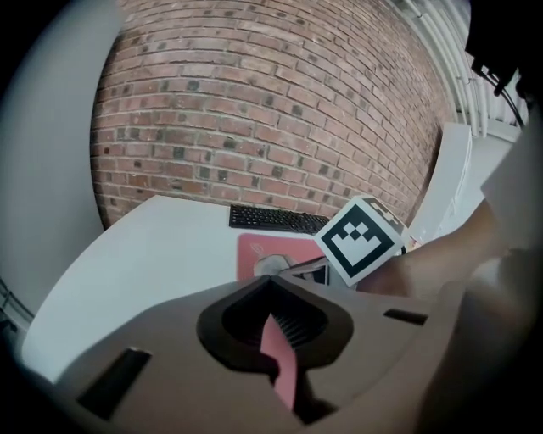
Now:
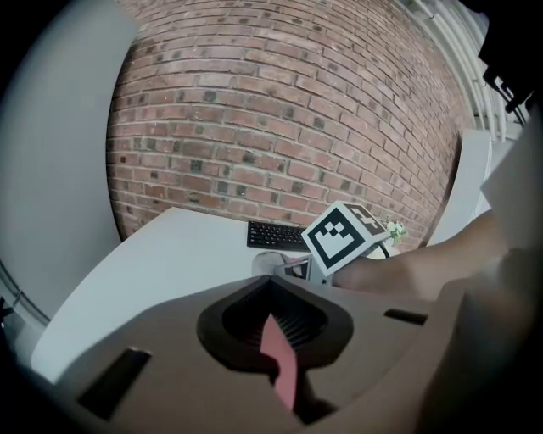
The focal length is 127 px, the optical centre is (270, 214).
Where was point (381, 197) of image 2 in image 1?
[359, 182]
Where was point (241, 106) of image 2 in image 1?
[222, 94]
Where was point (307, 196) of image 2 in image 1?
[287, 180]
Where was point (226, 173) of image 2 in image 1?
[207, 158]
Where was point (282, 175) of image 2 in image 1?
[262, 160]
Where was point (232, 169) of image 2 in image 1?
[214, 154]
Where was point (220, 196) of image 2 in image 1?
[202, 181]
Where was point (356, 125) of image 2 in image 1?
[334, 112]
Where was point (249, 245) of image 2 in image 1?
[230, 226]
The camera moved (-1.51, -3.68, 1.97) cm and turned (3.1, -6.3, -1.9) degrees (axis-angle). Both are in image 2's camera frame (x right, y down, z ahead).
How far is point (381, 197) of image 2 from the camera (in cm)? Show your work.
Match in image 1: (359, 182)
Lens distortion: too large to triangulate
Depth ≈ 50.1 cm
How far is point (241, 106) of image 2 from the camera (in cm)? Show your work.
Match in image 1: (222, 94)
Lens distortion: too large to triangulate
Depth ≈ 32.0 cm
